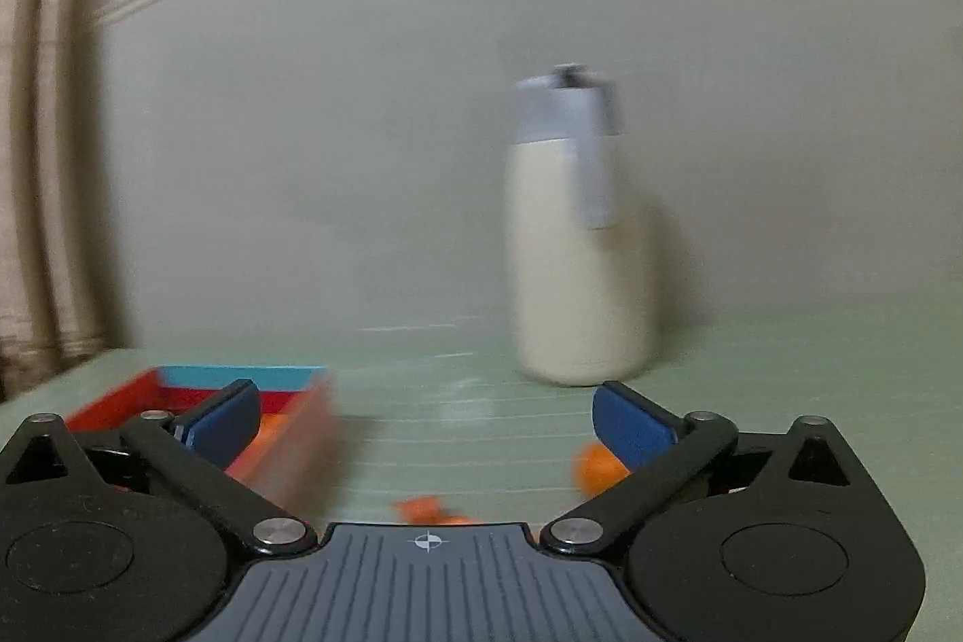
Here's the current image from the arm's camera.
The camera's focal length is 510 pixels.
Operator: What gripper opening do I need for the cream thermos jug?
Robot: roughly 118 mm
